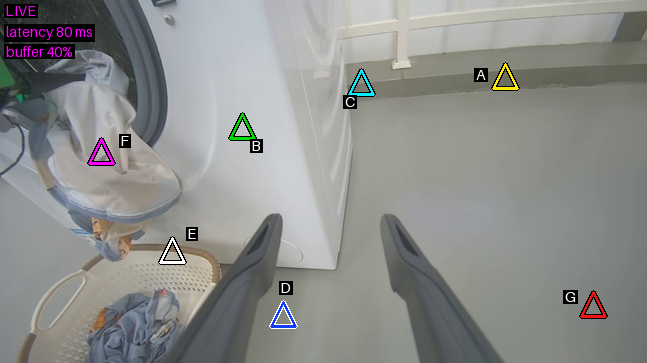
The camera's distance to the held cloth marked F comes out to 28 cm.
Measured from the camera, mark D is 42 cm away.
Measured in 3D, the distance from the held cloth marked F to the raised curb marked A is 108 cm.
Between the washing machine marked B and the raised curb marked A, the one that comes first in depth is the washing machine.
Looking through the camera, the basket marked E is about 41 cm away.
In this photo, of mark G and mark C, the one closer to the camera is mark G.
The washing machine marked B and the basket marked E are 29 cm apart.
